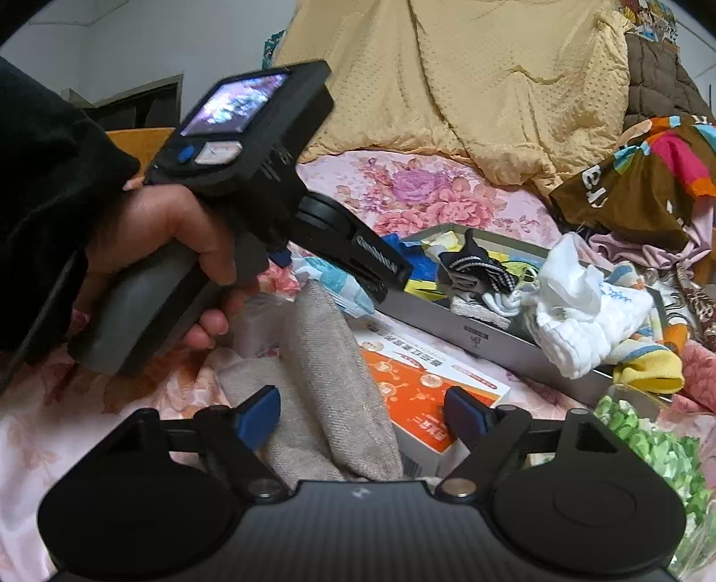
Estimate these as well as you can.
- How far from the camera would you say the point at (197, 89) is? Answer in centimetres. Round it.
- 120 centimetres
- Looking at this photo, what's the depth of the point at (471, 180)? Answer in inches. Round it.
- 27 inches
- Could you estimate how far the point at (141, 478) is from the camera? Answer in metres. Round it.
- 0.05 metres
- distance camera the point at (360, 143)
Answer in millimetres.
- 762 millimetres
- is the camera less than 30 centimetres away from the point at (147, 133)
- No
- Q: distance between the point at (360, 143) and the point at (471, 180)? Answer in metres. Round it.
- 0.29 metres
